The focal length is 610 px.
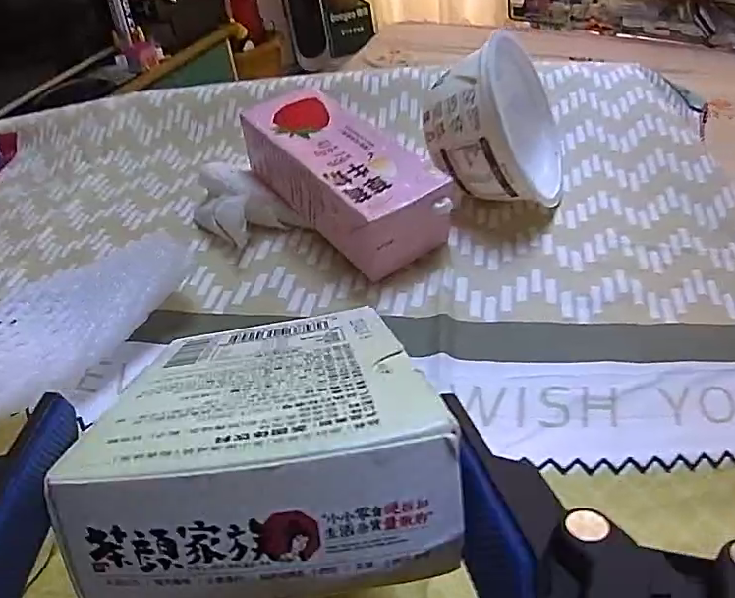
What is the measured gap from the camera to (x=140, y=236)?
1.083 ft

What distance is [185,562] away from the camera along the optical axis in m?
0.09

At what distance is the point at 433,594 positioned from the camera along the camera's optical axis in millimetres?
169

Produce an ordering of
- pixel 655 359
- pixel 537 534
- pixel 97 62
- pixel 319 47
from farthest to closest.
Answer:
pixel 319 47 → pixel 97 62 → pixel 655 359 → pixel 537 534

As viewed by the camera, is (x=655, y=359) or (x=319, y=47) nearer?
(x=655, y=359)

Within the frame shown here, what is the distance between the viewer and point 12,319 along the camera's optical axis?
23.3 centimetres

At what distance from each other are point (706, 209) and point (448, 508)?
27.7 centimetres

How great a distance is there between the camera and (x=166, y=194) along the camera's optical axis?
1.194 feet

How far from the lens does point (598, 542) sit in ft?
0.24

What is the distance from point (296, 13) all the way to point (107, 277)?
2.28 meters

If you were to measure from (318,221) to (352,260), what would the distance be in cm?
2.8

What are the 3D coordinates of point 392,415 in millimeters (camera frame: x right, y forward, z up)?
(4, 99, -19)

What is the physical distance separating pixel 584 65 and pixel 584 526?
39.9 cm

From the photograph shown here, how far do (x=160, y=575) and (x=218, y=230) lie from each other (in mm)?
254

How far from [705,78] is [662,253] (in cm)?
186.5

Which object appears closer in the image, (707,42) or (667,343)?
(667,343)

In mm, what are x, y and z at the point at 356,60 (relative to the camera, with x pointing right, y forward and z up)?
(-20, 2096, 865)

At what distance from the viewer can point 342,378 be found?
0.12 meters

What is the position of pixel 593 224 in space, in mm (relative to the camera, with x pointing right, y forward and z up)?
(119, 299, 36)

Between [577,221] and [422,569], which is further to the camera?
[577,221]

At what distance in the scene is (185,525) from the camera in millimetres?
84

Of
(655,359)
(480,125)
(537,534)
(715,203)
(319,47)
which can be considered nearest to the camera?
(537,534)

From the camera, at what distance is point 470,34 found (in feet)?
7.34
